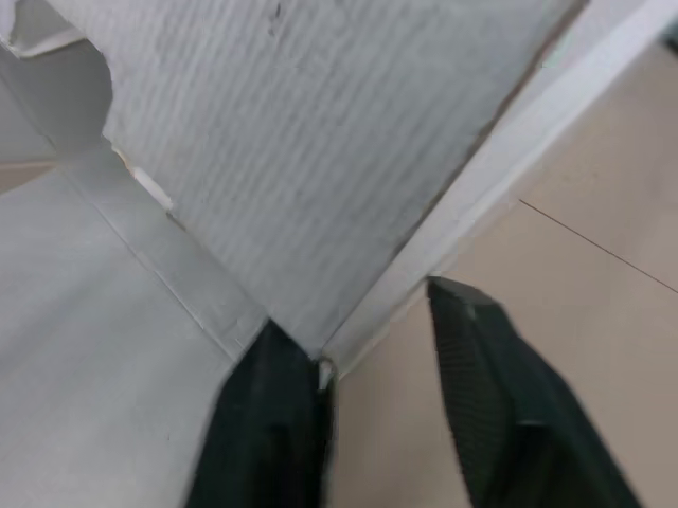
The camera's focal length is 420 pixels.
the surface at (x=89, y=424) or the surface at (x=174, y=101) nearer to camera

the surface at (x=174, y=101)

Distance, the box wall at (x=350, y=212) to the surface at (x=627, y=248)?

approx. 17.6 cm

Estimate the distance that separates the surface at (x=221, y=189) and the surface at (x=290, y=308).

approx. 2.3 cm

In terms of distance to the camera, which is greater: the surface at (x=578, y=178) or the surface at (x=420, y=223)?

the surface at (x=578, y=178)

